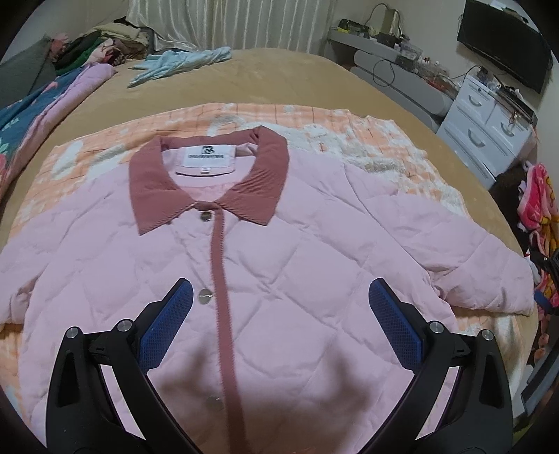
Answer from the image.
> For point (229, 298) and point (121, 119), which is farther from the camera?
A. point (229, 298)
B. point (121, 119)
B.
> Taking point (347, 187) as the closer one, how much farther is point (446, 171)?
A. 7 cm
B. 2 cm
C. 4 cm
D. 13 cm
D.
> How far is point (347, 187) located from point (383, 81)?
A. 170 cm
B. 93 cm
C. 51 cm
A.
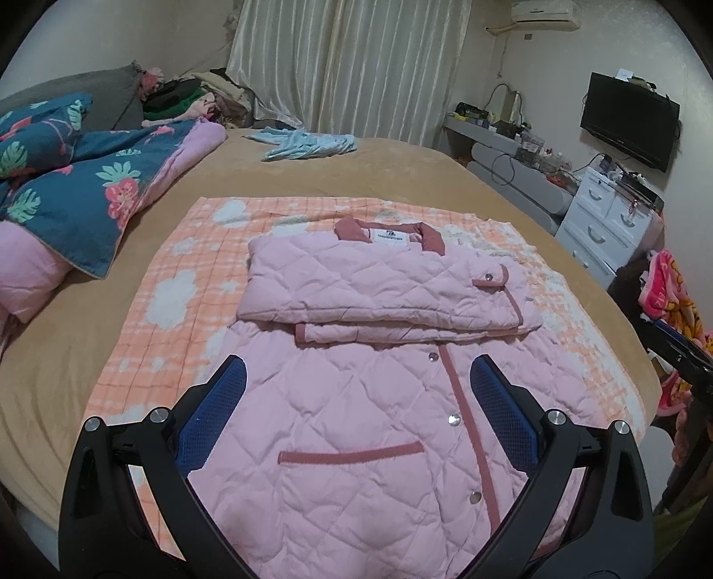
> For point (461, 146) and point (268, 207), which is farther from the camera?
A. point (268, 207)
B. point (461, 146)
B.
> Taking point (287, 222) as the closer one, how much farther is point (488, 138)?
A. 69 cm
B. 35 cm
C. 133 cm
C.
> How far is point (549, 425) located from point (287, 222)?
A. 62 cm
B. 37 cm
A.
